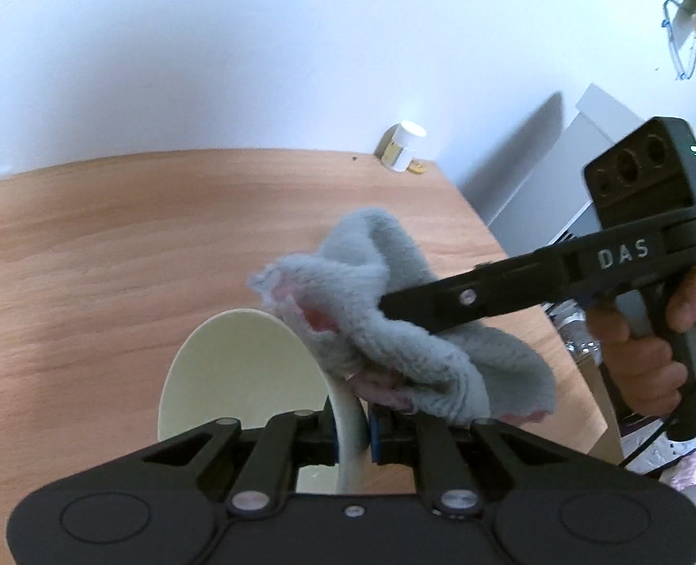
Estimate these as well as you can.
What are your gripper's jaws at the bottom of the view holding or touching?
My jaws are at the rim of a cream-coloured, rounded container.
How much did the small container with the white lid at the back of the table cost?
I can't tell its price from the photo.
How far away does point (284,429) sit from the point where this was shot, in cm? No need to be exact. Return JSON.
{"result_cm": 9}
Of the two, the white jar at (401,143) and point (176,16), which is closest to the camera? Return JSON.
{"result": "point (176,16)"}
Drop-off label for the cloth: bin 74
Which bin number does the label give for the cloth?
The label says the cloth goes in bin 74.
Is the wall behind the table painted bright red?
No, the wall behind the table is a pale white, not bright red.
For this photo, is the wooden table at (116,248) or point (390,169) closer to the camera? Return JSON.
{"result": "wooden table at (116,248)"}
